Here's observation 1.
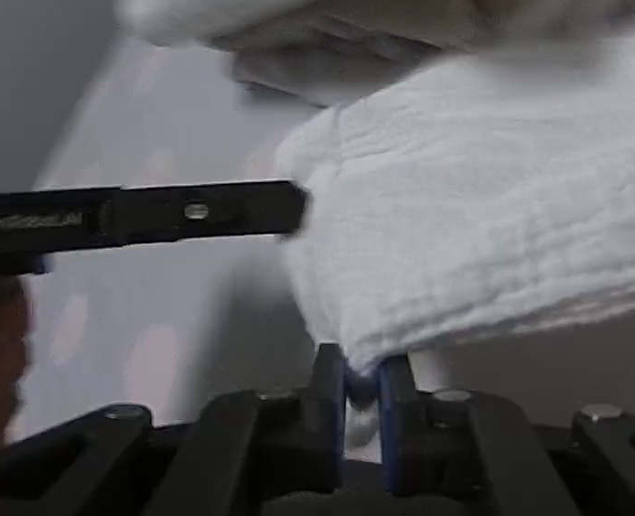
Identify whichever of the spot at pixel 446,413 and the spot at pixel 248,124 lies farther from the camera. spot at pixel 248,124
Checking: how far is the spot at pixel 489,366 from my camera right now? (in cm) 22.4
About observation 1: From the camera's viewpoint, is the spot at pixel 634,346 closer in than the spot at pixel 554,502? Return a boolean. false
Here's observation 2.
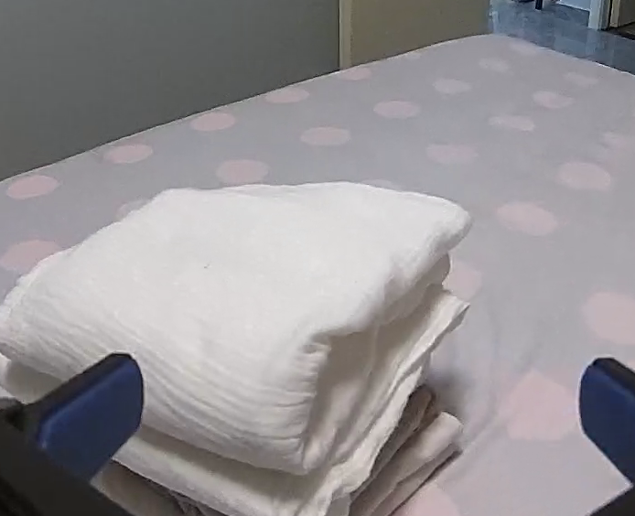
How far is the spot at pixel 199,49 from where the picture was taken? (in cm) 181.4
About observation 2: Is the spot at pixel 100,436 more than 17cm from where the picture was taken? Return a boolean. false
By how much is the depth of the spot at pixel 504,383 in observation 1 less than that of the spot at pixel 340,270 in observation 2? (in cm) 15.7
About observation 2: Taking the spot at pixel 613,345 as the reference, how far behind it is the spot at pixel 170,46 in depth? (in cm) 117.0
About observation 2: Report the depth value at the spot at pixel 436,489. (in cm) 47.3
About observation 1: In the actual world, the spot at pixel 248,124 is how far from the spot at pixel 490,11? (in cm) 23.3
